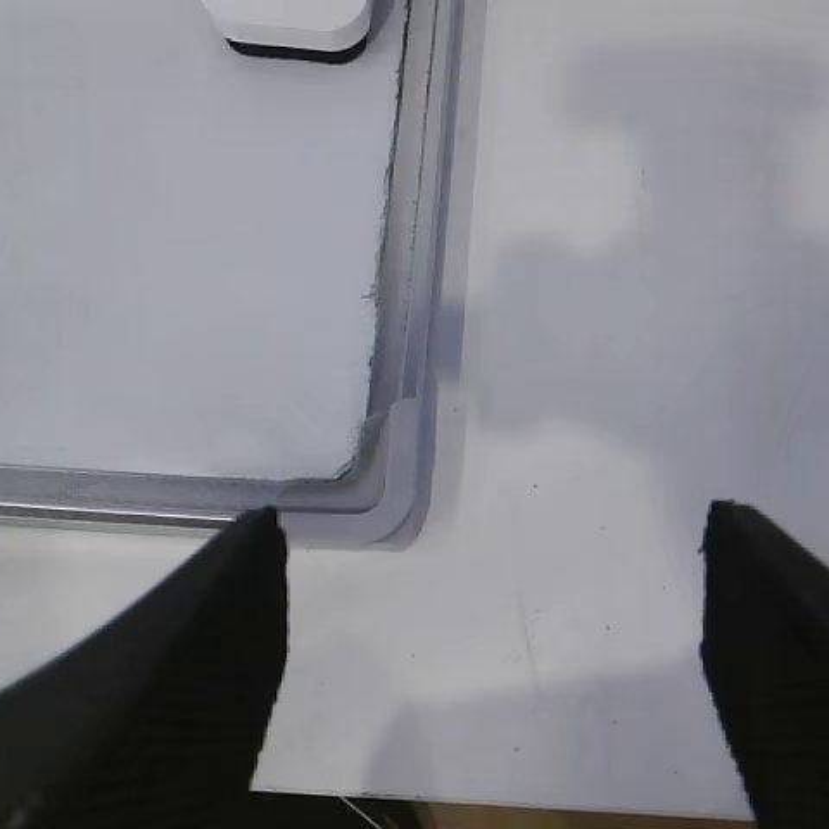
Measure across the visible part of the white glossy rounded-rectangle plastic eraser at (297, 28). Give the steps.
Actual size ~ 5.5 cm
Opposite edges: (218, 28), (368, 28)
Apparent size = 368 - 218 = 150 px
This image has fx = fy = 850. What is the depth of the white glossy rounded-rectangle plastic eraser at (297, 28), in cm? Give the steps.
Distance from the camera = focal length * actual size / apparent size = 850 * 5.5 / 150 = 31.2 cm
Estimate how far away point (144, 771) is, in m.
0.07
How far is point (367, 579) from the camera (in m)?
0.27
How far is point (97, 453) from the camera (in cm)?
27.7
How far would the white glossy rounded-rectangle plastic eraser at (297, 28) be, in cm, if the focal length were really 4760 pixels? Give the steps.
Distance from the camera = focal length * actual size / apparent size = 4760 * 5.5 / 150 = 174.5 cm
